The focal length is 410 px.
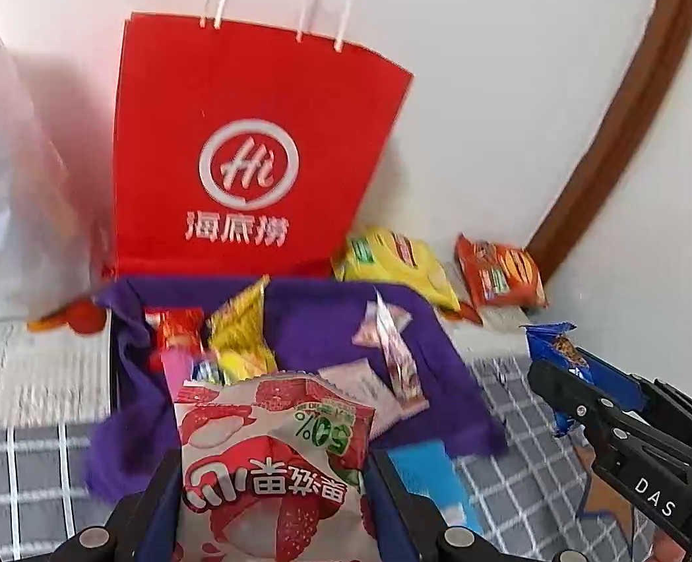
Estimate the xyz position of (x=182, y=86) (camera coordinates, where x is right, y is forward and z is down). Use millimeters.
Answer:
(-112, 262, -151)

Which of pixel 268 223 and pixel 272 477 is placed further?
pixel 268 223

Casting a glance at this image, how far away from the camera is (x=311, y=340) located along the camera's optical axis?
1.322 ft

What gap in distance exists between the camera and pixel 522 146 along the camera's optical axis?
56.1 centimetres

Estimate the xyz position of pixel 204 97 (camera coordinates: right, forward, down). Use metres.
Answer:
(-0.100, 0.274, -0.144)

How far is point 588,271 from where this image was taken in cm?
64.8

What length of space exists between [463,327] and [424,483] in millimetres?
311

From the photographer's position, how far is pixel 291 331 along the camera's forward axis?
40.2 centimetres

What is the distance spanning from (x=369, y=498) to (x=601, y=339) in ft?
2.259

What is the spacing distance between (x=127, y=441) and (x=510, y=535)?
0.342 metres

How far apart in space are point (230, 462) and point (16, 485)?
238 millimetres

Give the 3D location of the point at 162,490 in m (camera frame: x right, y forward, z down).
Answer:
(-0.041, 0.076, 0.047)

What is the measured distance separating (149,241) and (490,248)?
514 mm

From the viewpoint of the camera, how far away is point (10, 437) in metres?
0.203

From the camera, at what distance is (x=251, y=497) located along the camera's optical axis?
0.082 meters

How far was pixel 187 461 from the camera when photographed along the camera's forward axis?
8.8cm

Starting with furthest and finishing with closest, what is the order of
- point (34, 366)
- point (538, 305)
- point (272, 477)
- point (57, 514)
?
point (538, 305) → point (34, 366) → point (57, 514) → point (272, 477)

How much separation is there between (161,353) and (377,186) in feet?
1.143

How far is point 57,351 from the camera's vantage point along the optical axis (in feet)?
0.943

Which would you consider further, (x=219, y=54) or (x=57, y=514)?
(x=219, y=54)

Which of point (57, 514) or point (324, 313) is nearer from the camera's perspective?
point (57, 514)

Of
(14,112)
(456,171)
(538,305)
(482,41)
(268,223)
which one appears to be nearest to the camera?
(14,112)

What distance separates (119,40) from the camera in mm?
283
